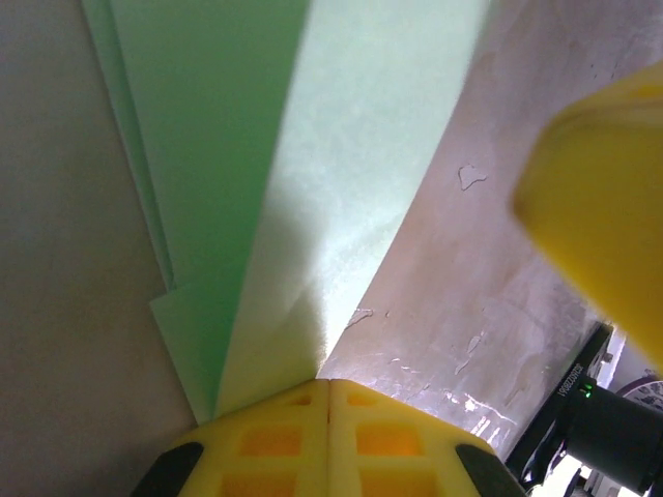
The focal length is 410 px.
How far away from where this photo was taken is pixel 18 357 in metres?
0.05

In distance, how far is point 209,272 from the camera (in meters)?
0.06

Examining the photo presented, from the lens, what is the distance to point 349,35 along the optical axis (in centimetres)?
6.4

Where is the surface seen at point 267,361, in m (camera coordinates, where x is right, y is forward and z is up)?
(-0.011, 0.077, -0.021)

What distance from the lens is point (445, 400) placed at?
153 mm

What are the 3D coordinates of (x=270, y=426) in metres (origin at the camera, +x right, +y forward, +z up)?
(-0.009, 0.071, -0.030)

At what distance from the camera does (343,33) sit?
0.06 m

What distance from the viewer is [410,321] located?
4.51 inches

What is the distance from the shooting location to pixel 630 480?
292 millimetres

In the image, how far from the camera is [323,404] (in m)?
0.08

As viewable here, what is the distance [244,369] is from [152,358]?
18mm

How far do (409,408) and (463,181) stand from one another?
64 millimetres

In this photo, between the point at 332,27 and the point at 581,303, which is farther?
the point at 581,303

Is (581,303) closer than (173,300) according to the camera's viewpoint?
No

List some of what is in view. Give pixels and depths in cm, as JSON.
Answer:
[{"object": "paper", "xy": [311, 156], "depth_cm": 6.7}]

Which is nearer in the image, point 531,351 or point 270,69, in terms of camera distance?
point 270,69

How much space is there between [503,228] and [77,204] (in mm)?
131

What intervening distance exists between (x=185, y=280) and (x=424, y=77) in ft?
0.20
